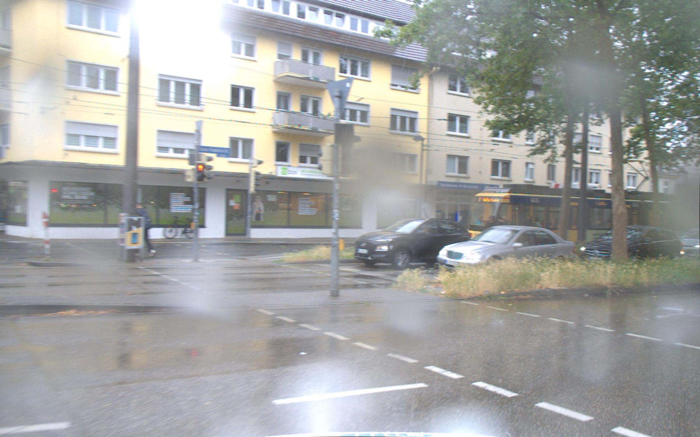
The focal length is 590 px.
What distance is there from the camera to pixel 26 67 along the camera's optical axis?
88.0ft

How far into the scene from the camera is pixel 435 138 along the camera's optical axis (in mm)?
40639

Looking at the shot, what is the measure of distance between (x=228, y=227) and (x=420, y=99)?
623 inches

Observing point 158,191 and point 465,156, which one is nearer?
point 158,191

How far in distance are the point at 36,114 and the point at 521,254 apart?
22.9m

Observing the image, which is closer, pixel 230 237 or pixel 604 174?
pixel 230 237

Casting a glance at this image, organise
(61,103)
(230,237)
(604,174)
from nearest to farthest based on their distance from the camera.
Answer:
(61,103) → (230,237) → (604,174)

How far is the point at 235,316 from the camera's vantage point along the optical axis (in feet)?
30.1

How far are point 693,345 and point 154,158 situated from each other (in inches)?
1073

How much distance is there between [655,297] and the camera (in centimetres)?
1470

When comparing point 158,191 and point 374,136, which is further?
point 374,136

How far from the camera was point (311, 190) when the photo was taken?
1391 inches

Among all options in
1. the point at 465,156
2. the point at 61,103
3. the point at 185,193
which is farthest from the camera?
the point at 465,156

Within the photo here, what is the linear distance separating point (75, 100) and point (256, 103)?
9.40 metres

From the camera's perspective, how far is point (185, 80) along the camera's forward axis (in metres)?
31.1

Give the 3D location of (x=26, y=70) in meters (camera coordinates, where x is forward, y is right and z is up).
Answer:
(26.81, -14.99, 6.29)

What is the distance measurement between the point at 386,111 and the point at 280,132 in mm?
7863

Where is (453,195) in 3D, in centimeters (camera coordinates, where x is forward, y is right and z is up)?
(4172, 695, 132)

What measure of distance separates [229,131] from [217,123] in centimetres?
80

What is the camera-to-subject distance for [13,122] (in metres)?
29.0

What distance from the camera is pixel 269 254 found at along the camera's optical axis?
22.0 meters

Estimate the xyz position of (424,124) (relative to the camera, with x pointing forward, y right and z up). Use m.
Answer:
(40.06, 4.66, 5.85)

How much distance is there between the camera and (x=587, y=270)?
538 inches
